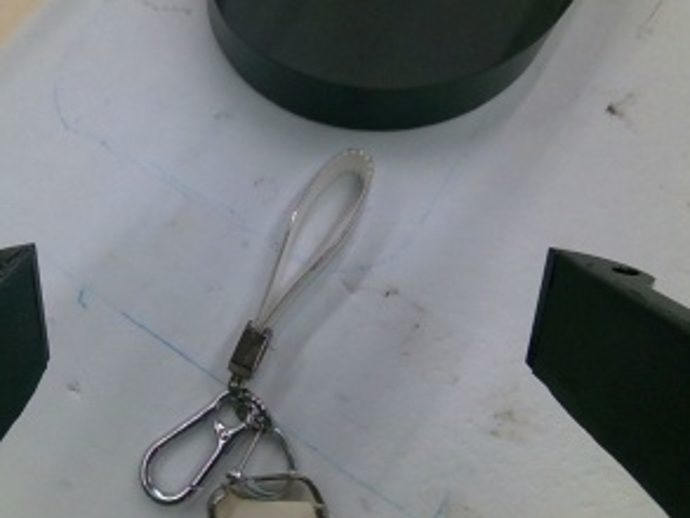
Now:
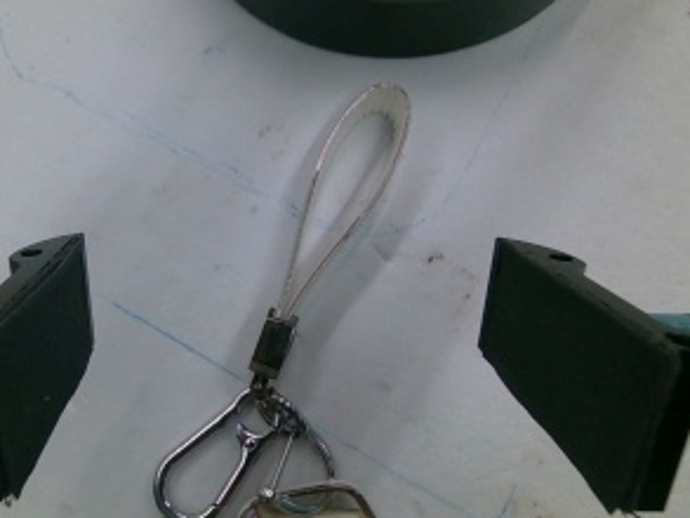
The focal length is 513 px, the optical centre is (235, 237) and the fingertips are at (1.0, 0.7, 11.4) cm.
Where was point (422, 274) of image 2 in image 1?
[380, 305]
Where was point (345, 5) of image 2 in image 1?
[324, 87]
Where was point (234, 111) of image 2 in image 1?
[234, 165]
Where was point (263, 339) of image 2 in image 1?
[240, 344]
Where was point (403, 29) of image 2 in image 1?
[371, 107]
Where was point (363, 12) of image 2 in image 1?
[338, 93]
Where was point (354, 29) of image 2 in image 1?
[332, 105]
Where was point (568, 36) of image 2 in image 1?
[509, 122]
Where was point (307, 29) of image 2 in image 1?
[297, 104]
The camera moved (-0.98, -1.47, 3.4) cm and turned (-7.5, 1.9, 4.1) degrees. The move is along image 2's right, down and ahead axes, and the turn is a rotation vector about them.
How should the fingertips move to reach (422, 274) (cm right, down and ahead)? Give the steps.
Match in image 1: (380, 305)
Lens distortion: small
Without the rotation = (380, 305) rotated by (7.5, -1.9, -4.1) degrees = (363, 227)
Parallax in x = 363 − 422 = -59 px
Pixels from centre = 363 − 235 = 128 px
Depth = (focal length × move right − pixels from centre × move ahead) ÷ parallax = (513 × (-0.98) − 128 × 3.4) ÷ (-59) = (-502.74 − 435.2) ÷ (-59) = -937.94 ÷ (-59) = 15.9 cm
Right of the camera = (x − centre x) × depth ÷ focal length = (422 − 235) × 15.9 ÷ 513 = 5.8 cm
Down from the camera = (y − centre y) × depth ÷ focal length = (274 − 237) × 15.9 ÷ 513 = 1.1 cm
Offset = (right, down, depth) − fingertips = (5.8, 1.1, 15.9) − (1.0, 0.7, 11.4) = (4.8, 0.4, 4.5) cm
Between the fingers? no
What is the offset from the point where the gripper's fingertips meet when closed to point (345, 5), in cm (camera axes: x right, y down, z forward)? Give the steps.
Match in image 1: (324, 87)
Lens distortion: small
Without the rotation = (324, 87) rotated by (7.5, -1.9, -4.1) degrees = (297, 6)
Parallax in x = 297 − 345 = -48 px
Pixels from centre = 297 − 235 = 62 px
Depth = (focal length × move right − pixels from centre × move ahead) ÷ parallax = (513 × (-0.98) − 62 × 3.4) ÷ (-48) = (-502.74 − 210.8) ÷ (-48) = -713.54 ÷ (-48) = 14.9 cm
Right of the camera = (x − centre x) × depth ÷ focal length = (345 − 235) × 14.9 ÷ 513 = 3.2 cm
Down from the camera = (y − centre y) × depth ÷ focal length = (5 − 237) × 14.9 ÷ 513 = -6.7 cm
Offset = (right, down, depth) − fingertips = (3.2, -6.7, 14.9) − (1.0, 0.7, 11.4) = (2.2, -7.4, 3.5) cm
Between the fingers? no
